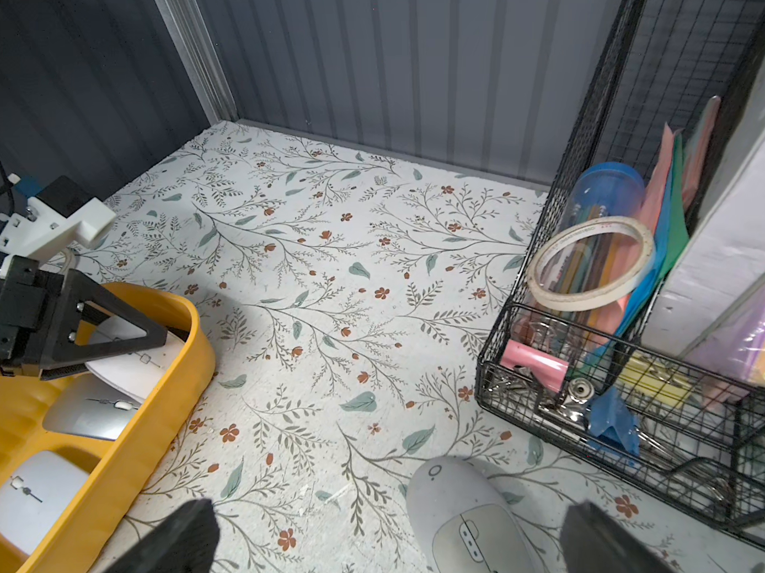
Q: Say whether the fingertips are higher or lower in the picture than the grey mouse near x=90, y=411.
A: In the picture, the fingertips appear lower than the grey mouse near x=90, y=411.
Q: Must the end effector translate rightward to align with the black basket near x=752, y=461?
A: yes
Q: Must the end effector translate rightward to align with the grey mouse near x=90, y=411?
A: no
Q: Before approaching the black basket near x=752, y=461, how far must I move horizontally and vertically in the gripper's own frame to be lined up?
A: Go 10.4 inches to the right and 5.1 inches down.
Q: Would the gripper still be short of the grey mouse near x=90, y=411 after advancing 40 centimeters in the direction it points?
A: no
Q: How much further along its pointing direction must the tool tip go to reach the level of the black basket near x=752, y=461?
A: The black basket near x=752, y=461: 5.4 inches.
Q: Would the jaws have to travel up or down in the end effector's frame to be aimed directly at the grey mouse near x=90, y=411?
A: In the gripper's frame, pointing straight at the grey mouse near x=90, y=411 requires the gripper to move down.
